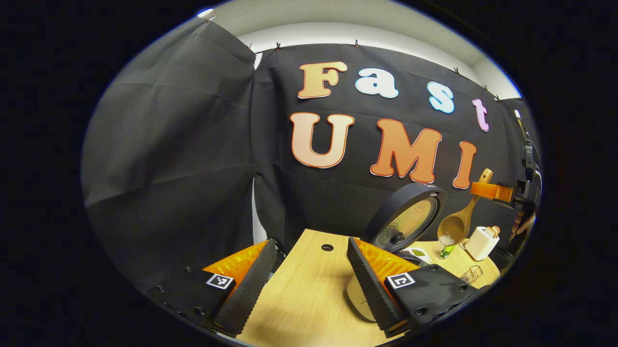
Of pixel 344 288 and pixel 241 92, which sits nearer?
pixel 344 288

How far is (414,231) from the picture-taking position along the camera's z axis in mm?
348

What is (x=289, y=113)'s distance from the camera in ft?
2.616

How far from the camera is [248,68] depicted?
2.340ft

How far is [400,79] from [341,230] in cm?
102.1

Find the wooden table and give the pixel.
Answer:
[309, 299]

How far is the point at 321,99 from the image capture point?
721 millimetres

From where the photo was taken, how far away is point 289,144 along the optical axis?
2.802 feet

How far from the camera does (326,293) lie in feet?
1.163

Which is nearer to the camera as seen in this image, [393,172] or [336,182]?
[393,172]

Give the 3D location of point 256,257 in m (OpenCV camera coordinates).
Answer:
(-0.044, 0.075, 0.106)

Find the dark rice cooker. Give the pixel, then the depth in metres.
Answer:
(410, 217), 0.306 metres

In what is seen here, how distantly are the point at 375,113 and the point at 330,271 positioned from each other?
808mm

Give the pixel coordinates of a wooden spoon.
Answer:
[456, 224]

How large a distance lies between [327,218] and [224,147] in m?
0.696

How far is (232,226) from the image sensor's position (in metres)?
0.747

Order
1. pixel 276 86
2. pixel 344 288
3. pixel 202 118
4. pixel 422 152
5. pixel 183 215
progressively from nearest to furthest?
pixel 344 288 → pixel 183 215 → pixel 202 118 → pixel 422 152 → pixel 276 86

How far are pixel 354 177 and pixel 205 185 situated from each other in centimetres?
69.7

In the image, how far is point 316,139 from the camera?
770mm

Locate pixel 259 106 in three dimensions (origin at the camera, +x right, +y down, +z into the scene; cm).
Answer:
(-31.5, -49.9, 84.0)
